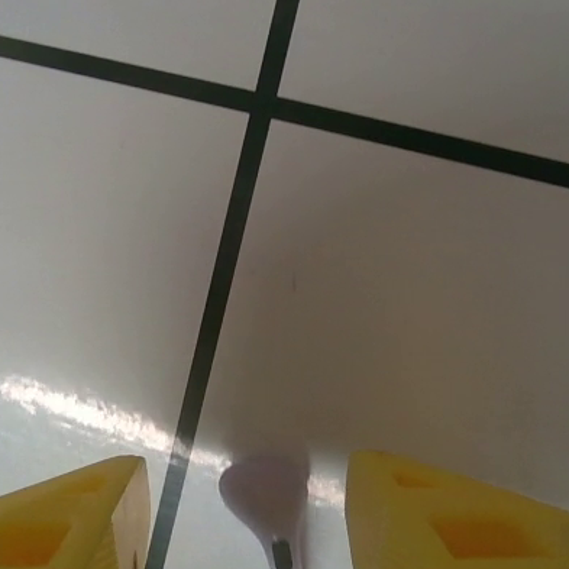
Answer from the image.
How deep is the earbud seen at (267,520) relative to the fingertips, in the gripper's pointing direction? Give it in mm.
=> Around 12 millimetres forward.
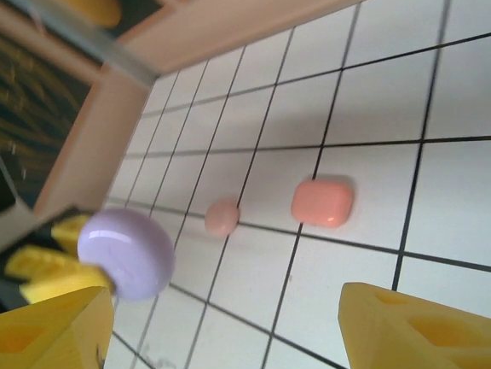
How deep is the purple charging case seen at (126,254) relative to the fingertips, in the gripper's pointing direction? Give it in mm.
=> Around 51 millimetres forward.
